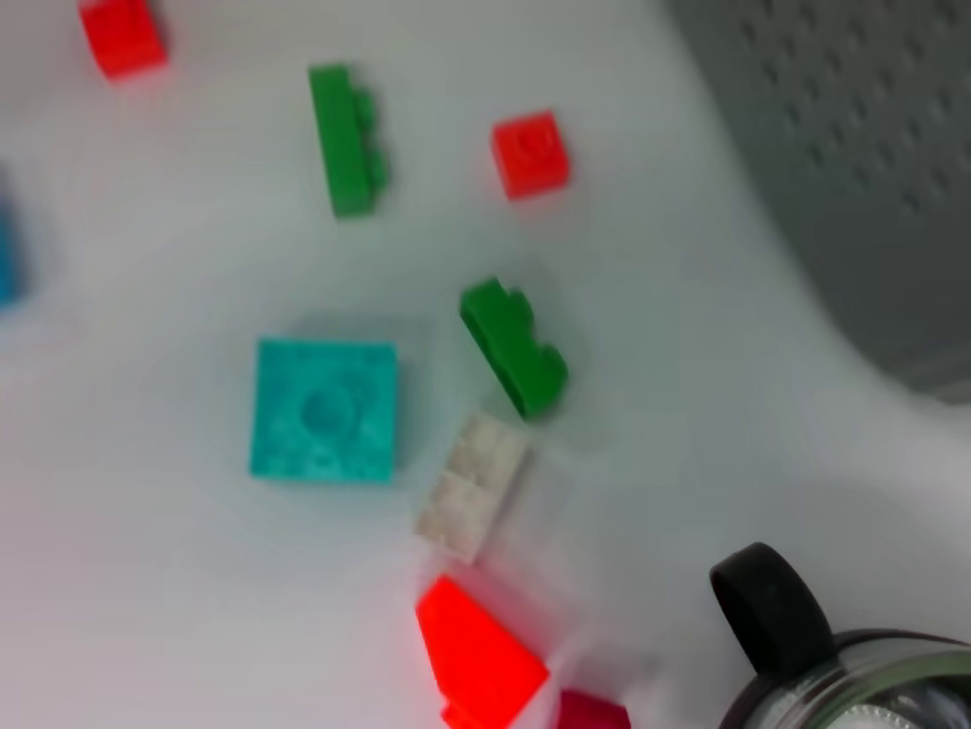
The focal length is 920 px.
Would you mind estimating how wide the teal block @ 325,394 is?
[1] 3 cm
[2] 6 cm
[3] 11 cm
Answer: [1] 3 cm
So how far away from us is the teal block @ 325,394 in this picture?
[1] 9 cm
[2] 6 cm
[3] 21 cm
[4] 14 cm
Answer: [3] 21 cm
